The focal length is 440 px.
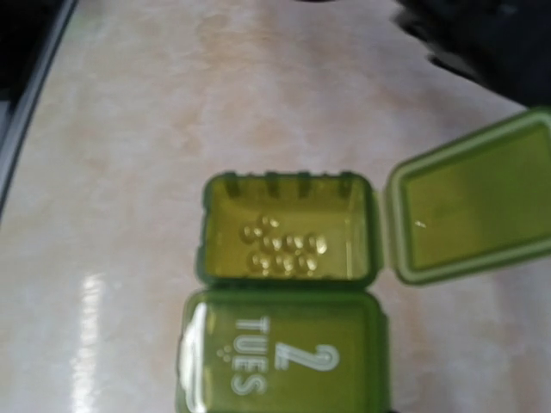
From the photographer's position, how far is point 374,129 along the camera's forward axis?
0.300m

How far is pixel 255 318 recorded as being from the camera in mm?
83

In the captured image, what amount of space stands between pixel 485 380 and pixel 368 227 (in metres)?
0.169

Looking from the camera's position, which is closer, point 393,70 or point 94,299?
point 94,299

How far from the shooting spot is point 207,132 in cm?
29.0

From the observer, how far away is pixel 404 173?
0.312ft

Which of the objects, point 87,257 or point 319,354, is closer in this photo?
point 319,354

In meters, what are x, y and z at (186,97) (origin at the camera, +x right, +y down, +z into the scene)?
(-0.061, -0.078, 0.307)

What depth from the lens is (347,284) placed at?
0.284 feet

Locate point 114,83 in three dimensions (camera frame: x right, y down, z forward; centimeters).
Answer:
(-11.8, -9.2, 31.2)

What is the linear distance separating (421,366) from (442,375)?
0.012m

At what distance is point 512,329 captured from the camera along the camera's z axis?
0.222 metres

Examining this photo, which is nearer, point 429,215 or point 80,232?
point 429,215

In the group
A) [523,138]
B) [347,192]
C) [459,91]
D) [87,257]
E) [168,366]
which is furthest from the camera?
[459,91]

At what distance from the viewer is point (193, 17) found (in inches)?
14.42

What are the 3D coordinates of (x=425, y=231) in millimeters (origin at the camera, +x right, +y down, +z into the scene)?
(32, 5, 89)

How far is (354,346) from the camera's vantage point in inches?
3.08

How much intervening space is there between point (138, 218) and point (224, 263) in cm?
16.9

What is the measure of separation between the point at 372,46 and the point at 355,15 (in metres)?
0.049

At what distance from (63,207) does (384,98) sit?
0.236 metres

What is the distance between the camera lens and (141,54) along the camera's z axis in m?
0.333

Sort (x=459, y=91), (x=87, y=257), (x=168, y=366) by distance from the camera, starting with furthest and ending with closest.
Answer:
(x=459, y=91) > (x=87, y=257) > (x=168, y=366)

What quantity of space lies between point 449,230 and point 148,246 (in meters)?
0.187
